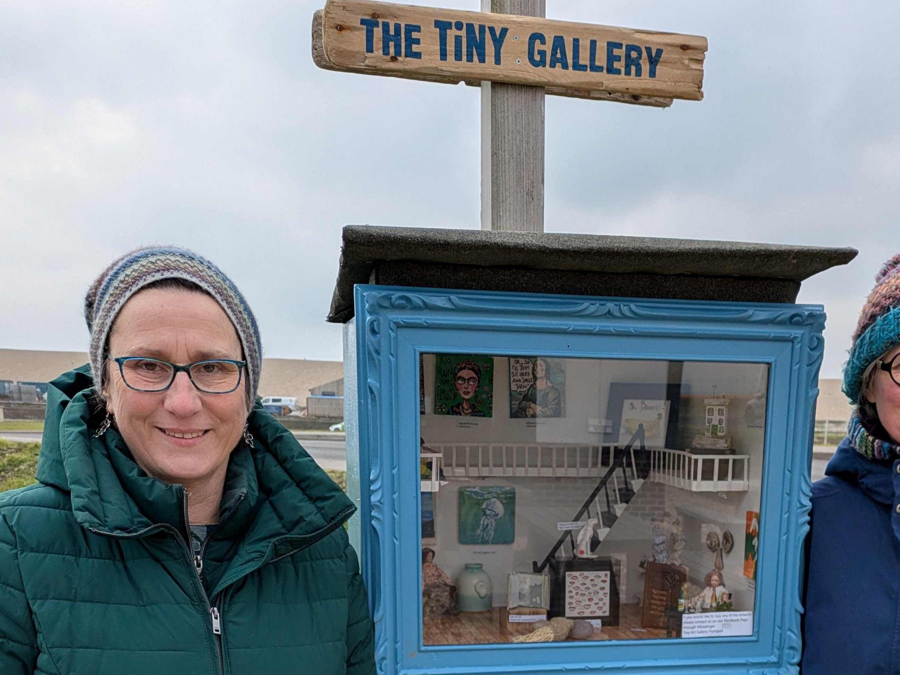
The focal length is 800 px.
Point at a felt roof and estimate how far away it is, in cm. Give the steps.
Position in the image: (573, 264)
Opposite edges: (342, 261), (846, 261)
Size in pixels = 846 - 342 = 504 px
True size: about 61.0 cm
Depth = focal length * true size / size in pixels = 800 * 61.0 / 504 = 96.8 cm
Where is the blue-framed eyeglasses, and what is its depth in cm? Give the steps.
Position in the image: (170, 371)
Opposite edges: (119, 372), (243, 376)
Size in pixels = sqrt((243 - 119)^2 + (376 - 372)^2) = 124 px
True size: about 13.0 cm
Depth = focal length * true size / size in pixels = 800 * 13.0 / 124 = 83.9 cm
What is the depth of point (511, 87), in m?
1.16
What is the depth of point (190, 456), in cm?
85.9
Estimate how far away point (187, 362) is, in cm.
84.5
